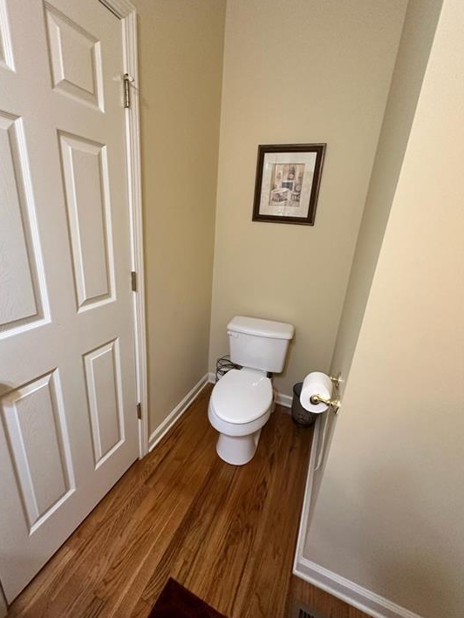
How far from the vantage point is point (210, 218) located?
70.0 inches

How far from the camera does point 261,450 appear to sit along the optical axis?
65.2 inches

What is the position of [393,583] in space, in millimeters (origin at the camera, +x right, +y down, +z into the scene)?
(561, 956, 952)

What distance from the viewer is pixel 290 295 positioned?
5.97ft

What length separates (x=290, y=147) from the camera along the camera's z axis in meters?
1.54

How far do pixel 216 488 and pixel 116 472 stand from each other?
1.72ft

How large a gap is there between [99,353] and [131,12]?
126 centimetres

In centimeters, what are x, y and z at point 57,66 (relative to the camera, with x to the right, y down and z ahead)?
(-51, -70, 73)

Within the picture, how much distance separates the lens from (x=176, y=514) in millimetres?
1269

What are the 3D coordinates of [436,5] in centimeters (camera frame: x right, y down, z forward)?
(43, -65, 56)

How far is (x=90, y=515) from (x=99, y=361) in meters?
0.76

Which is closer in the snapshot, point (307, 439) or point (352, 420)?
point (352, 420)

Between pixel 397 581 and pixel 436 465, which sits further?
pixel 397 581

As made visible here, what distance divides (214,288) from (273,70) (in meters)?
1.37

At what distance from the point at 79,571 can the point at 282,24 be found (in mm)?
2754

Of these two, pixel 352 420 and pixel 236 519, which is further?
pixel 236 519

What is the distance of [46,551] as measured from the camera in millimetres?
1017

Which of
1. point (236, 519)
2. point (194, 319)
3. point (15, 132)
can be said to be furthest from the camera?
point (194, 319)

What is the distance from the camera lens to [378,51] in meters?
1.30

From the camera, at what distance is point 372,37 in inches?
50.8

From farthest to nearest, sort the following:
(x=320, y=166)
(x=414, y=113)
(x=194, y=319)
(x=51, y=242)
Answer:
1. (x=194, y=319)
2. (x=320, y=166)
3. (x=51, y=242)
4. (x=414, y=113)

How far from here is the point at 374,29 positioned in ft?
4.20

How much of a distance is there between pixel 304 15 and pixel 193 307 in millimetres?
1724
